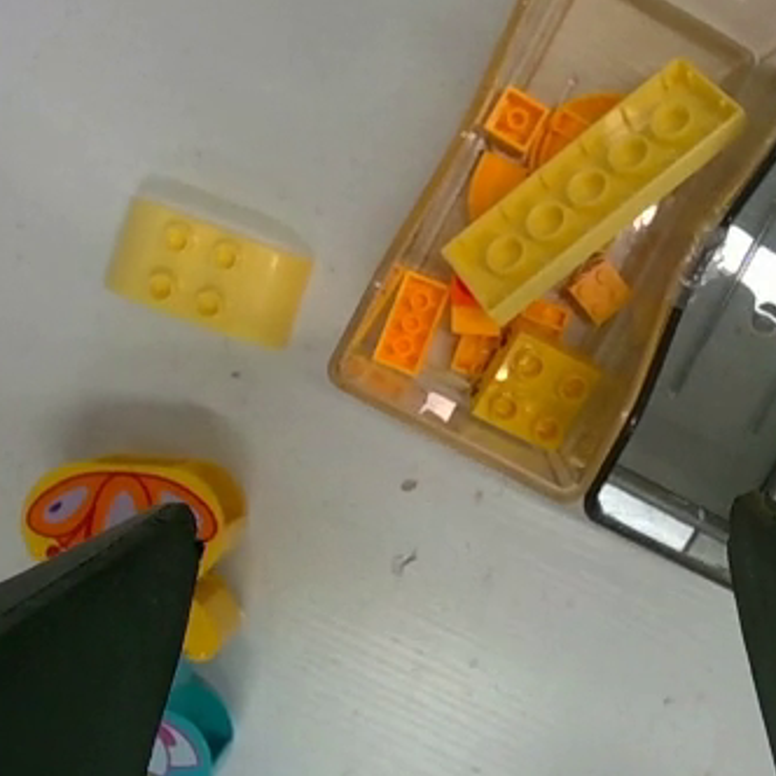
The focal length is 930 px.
| the yellow lego brick at (x=679, y=118) distance from the yellow block at (x=225, y=276) | 15.0 cm |
| the yellow lego brick at (x=679, y=118) longest visible dimension | 9.6 cm |
| the yellow block at (x=225, y=276) grasp width | 5.9 cm |
| the yellow block at (x=225, y=276) depth estimate | 29.3 cm |
